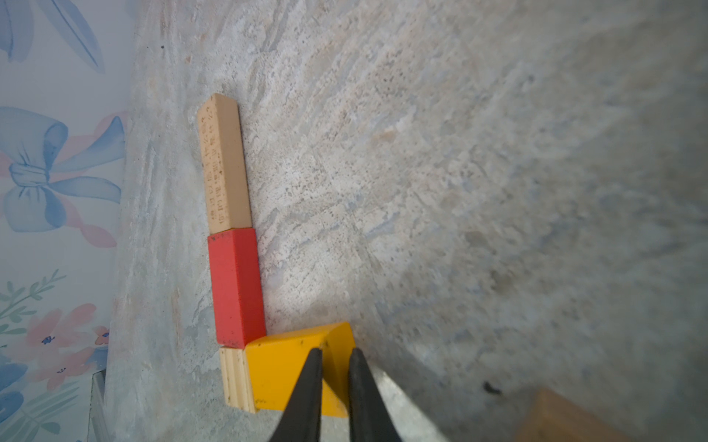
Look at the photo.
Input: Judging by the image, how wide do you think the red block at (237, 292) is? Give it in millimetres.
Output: The breadth of the red block at (237, 292) is about 30 mm.
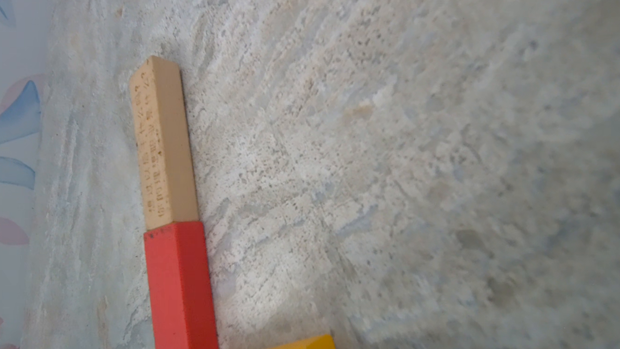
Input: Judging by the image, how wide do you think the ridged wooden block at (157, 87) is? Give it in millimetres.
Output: The breadth of the ridged wooden block at (157, 87) is about 26 mm.
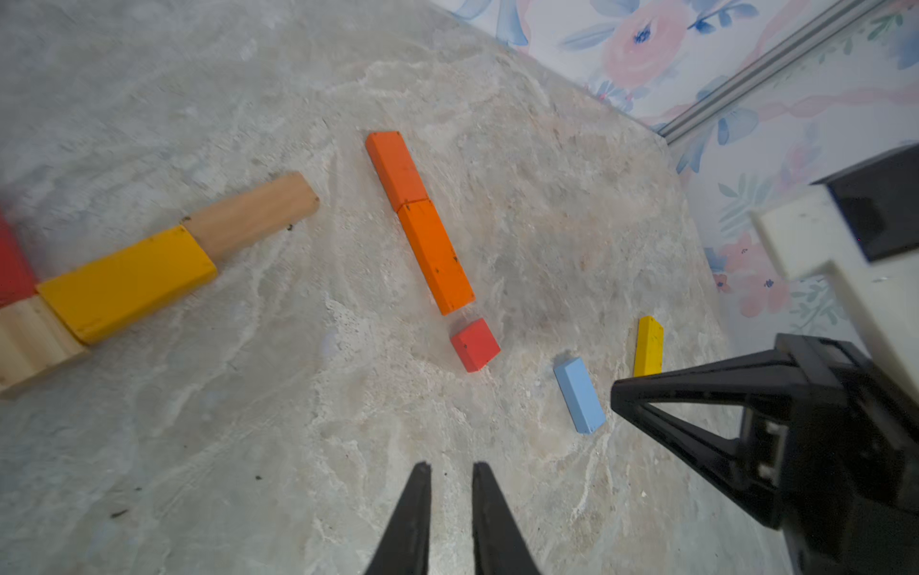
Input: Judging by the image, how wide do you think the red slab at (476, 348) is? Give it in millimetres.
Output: The breadth of the red slab at (476, 348) is about 32 mm.
